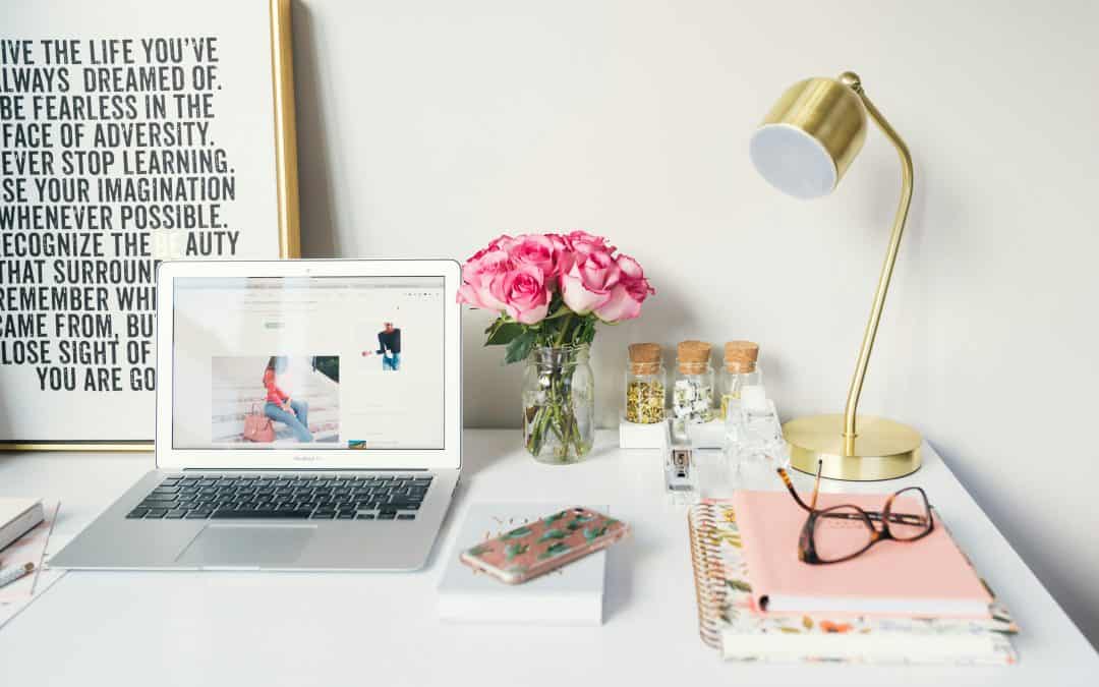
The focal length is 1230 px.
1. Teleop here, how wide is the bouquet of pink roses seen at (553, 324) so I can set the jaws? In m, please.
About 0.184 metres.
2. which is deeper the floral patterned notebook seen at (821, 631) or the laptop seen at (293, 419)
The laptop.
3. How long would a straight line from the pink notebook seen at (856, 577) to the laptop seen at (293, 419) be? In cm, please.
About 59.5 centimetres.
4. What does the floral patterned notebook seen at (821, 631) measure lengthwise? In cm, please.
About 24.9 centimetres.
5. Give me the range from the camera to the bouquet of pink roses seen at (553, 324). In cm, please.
About 127.3 centimetres.
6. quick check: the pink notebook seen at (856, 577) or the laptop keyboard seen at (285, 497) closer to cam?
The pink notebook.
